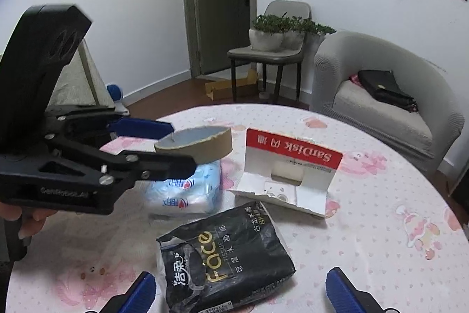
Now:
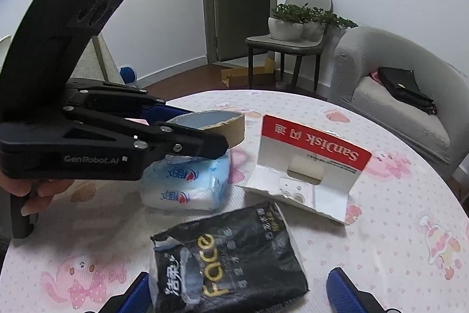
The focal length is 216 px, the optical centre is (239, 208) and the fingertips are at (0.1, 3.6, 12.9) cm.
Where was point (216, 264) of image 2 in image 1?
[215, 255]
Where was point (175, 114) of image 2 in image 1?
[167, 132]
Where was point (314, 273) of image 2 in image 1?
[300, 260]
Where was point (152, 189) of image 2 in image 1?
[154, 198]
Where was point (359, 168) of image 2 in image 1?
[334, 167]
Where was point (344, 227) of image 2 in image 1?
[325, 220]
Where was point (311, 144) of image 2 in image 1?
[289, 151]
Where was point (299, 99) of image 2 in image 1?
[280, 110]
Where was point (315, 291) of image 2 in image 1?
[303, 274]
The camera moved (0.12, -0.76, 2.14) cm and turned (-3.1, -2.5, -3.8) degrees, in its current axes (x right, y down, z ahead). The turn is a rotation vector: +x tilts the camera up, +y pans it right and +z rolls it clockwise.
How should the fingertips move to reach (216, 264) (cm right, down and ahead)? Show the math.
In image 1: (215, 255)
Lens distortion: small
Corrected for the turn = (215, 255) rotated by (3.1, 2.5, 3.8) degrees = (222, 241)
Disparity in y = 241 - 264 = -23 px
Pixels from centre = 241 - 208 = 33 px
Depth = (focal length * move down - pixels from centre * move ahead) / disparity = (216 * (-0.76) - 33 * 2.14) / (-23) = (-164.16 - 70.62) / (-23) = -234.78 / (-23) = 10.2 cm
Right of the camera = (x - centre x) * depth / focal length = (216 - 239) * 10.2 / 216 = -1.1 cm
Down from the camera = (y - centre y) * depth / focal length = (264 - 208) * 10.2 / 216 = 2.6 cm
Offset = (right, down, depth) - fingertips = (-1.1, 2.6, 10.2) - (0.1, 3.6, 12.9) = (-1.2, -1.0, -2.7) cm
Between the fingers? maybe
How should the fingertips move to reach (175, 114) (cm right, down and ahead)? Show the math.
In image 1: (167, 132)
Lens distortion: too large to triangulate
Depth ≈ 14.8 cm
Right of the camera ≈ -4.9 cm
Down from the camera ≈ -7.2 cm
Offset = (right, down, depth) - fingertips = (-4.9, -7.2, 14.8) - (0.1, 3.6, 12.9) = (-5.0, -10.8, 1.9) cm
Between the fingers? no
